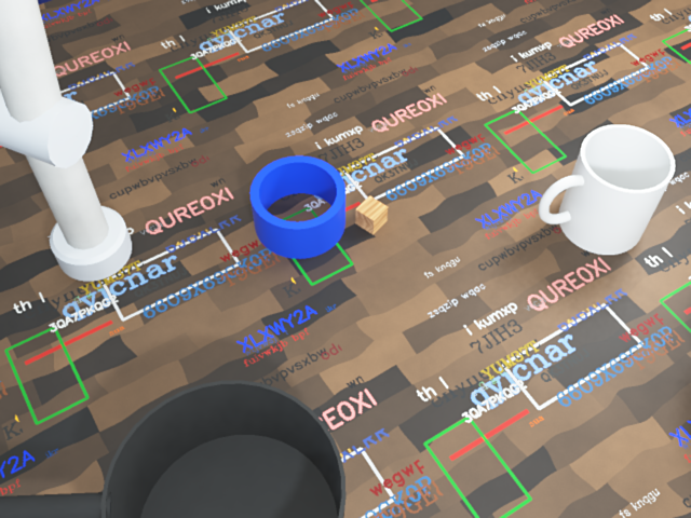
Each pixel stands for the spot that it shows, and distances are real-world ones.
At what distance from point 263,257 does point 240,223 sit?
0.163 ft

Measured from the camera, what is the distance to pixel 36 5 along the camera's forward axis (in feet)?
1.856

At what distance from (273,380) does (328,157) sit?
27.3cm

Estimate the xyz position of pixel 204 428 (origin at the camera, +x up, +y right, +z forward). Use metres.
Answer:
(-0.139, -0.116, 0.652)

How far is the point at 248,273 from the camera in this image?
0.776 m

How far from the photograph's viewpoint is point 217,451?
2.188 feet

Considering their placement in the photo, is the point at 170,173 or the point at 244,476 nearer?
the point at 244,476

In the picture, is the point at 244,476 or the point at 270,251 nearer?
the point at 244,476

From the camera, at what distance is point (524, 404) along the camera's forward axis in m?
0.698

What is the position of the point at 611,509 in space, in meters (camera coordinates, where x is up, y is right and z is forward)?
(-0.203, 0.216, 0.644)

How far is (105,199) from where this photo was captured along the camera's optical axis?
0.830m

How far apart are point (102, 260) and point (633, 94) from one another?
0.621m

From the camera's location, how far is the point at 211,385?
1.975ft

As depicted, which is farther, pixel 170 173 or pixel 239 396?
pixel 170 173

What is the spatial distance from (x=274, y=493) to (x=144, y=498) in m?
0.104

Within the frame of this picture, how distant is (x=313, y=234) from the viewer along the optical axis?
0.759 meters

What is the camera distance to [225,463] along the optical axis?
0.661 m
